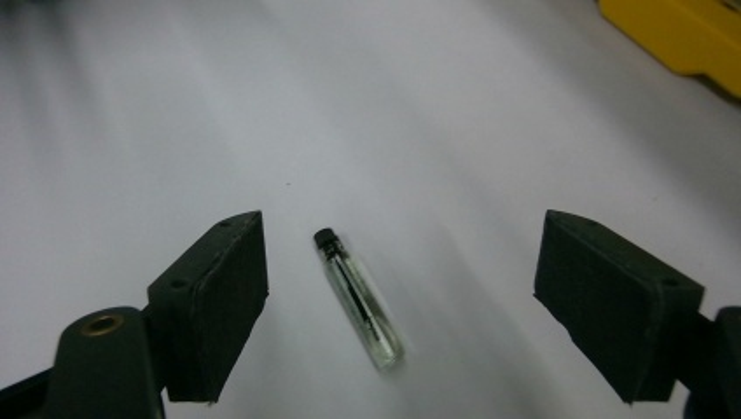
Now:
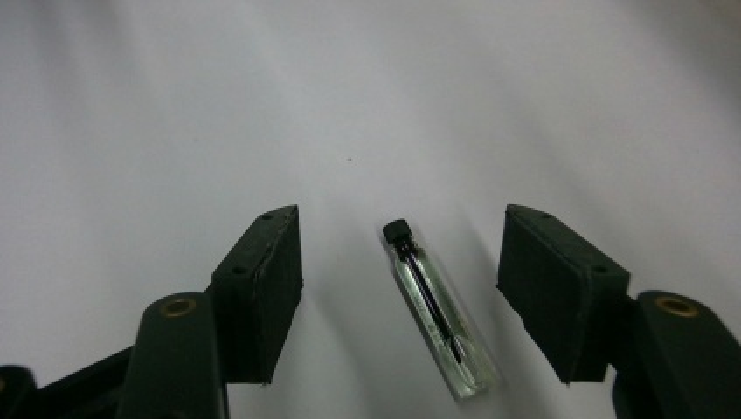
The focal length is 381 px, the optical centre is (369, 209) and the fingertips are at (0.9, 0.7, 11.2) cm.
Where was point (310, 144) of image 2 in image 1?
[253, 172]
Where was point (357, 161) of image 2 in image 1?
[295, 185]
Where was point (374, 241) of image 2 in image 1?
[309, 247]
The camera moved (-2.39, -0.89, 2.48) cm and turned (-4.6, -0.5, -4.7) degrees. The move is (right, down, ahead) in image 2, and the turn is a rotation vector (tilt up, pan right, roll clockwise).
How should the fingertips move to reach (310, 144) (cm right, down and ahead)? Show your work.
Same point in image 1: (253, 172)
Lens distortion: small
With the camera's turn undone = (253, 172) rotated by (4.6, 0.5, 4.7) degrees = (260, 132)
Disparity in x = 260 - 310 = -50 px
Pixels from centre = 260 - 369 = -109 px
Depth = (focal length * move right - pixels from centre * move ahead) / disparity = (381 * (-2.39) - (-109) * 2.48) / (-50) = (-910.59 - (-270.32)) / (-50) = -640.27 / (-50) = 12.8 cm
Right of the camera = (x - centre x) * depth / focal length = (310 - 369) * 12.8 / 381 = -2.0 cm
Down from the camera = (y - centre y) * depth / focal length = (144 - 209) * 12.8 / 381 = -2.2 cm
Offset = (right, down, depth) - fingertips = (-2.0, -2.2, 12.8) - (0.9, 0.7, 11.2) = (-2.9, -2.9, 1.6) cm
Is that point where the fingertips would close? no
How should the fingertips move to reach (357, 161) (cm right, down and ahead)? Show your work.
Same point in image 1: (295, 185)
Lens distortion: small
With the camera's turn undone = (295, 185) rotated by (4.6, 0.5, 4.7) degrees = (301, 148)
Disparity in x = 301 - 357 = -56 px
Pixels from centre = 301 - 369 = -68 px
Depth = (focal length * move right - pixels from centre * move ahead) / disparity = (381 * (-2.39) - (-68) * 2.48) / (-56) = (-910.59 - (-168.64)) / (-56) = -741.95 / (-56) = 13.2 cm
Right of the camera = (x - centre x) * depth / focal length = (357 - 369) * 13.2 / 381 = -0.4 cm
Down from the camera = (y - centre y) * depth / focal length = (161 - 209) * 13.2 / 381 = -1.7 cm
Offset = (right, down, depth) - fingertips = (-0.4, -1.7, 13.2) - (0.9, 0.7, 11.2) = (-1.3, -2.4, 2.0) cm
Is that point where the fingertips would close? no
